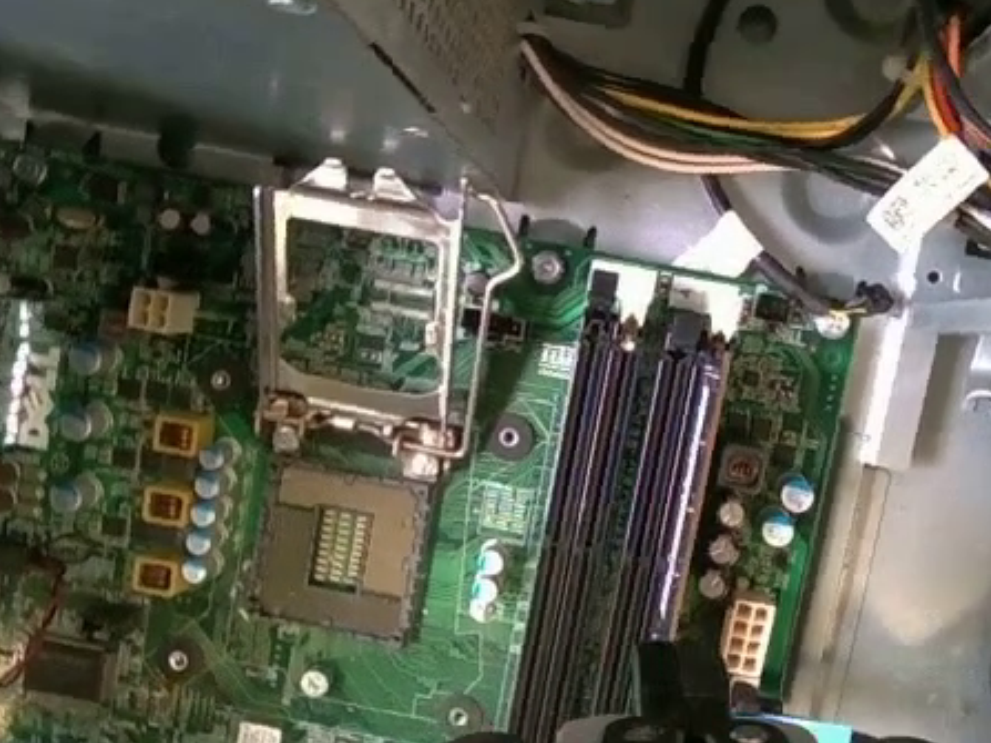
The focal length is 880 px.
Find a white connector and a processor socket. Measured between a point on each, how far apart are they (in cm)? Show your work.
White connector: pixel (750, 642), depth ≈ 21.8 cm
Processor socket: pixel (340, 553), depth ≈ 22.5 cm
Offset in the image plane ≈ 10.6 cm
Depth offset = 22.5 - 21.8 = 0.7 cm
Straight-line distance = sqrt(offset in the image plane^2 + depth offset^2) = sqrt(10.6^2 + 0.7^2) = 10.6 cm
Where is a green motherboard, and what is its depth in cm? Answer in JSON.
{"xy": [453, 597], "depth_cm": 22.7}
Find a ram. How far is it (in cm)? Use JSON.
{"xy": [675, 486], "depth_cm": 21.7}
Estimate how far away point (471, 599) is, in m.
0.227
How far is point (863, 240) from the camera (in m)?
0.226
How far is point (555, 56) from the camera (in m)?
0.201
